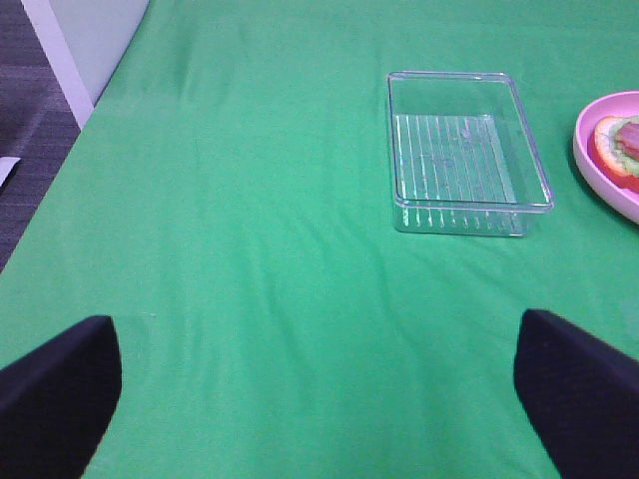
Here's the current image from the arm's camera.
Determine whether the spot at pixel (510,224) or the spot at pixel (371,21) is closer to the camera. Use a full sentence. Weighing the spot at pixel (510,224) against the spot at pixel (371,21) for camera distance, the nearer is the spot at pixel (510,224).
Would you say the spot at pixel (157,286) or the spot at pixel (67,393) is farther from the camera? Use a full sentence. In terms of distance to the camera, between the spot at pixel (157,286) and the spot at pixel (67,393) the larger belongs to the spot at pixel (157,286).
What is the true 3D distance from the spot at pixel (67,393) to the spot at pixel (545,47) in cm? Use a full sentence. distance from the spot at pixel (67,393) to the spot at pixel (545,47) is roughly 71.6 centimetres
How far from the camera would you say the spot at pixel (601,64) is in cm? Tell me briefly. The depth of the spot at pixel (601,64) is 63.8 centimetres.
